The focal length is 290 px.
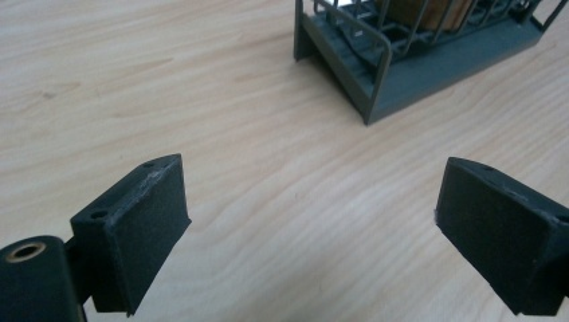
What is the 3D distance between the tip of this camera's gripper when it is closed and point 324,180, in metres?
0.06

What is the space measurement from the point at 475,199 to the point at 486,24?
9.98 inches

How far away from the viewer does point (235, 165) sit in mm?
179

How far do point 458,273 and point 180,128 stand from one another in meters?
0.18

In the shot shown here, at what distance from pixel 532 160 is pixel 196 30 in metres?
0.29

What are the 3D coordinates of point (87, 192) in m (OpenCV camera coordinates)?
(-0.110, 0.018, 0.163)

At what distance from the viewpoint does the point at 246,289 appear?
135mm

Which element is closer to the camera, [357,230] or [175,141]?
[357,230]

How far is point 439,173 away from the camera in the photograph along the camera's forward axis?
0.596 feet

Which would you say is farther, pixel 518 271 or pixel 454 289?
pixel 454 289

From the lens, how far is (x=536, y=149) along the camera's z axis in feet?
0.65

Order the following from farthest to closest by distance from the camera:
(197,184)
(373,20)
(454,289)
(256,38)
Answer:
(256,38), (373,20), (197,184), (454,289)

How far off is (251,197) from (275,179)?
0.02m

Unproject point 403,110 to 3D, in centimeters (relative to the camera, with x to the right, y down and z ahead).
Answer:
(9.0, -3.7, 21.8)

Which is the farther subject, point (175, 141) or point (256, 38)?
point (256, 38)

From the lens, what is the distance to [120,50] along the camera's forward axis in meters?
0.25

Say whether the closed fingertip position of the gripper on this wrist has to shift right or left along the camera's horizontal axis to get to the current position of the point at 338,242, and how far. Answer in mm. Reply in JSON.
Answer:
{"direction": "right", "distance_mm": 18}

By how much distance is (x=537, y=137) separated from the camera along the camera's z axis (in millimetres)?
205

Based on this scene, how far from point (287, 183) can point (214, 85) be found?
0.11 m

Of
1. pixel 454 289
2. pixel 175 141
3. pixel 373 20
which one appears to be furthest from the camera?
pixel 373 20

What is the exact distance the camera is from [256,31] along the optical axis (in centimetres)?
28.3

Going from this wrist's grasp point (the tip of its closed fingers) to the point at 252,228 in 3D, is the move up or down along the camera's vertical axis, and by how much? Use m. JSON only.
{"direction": "down", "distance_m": 0.029}

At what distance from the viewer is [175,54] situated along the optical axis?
0.25 metres

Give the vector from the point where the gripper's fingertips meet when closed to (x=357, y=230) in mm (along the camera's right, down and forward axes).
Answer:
(29, 31, 43)

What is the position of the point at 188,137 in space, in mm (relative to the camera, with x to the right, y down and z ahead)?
(-63, -15, 192)

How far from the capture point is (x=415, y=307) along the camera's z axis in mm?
132

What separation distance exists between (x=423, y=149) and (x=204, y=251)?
0.15m
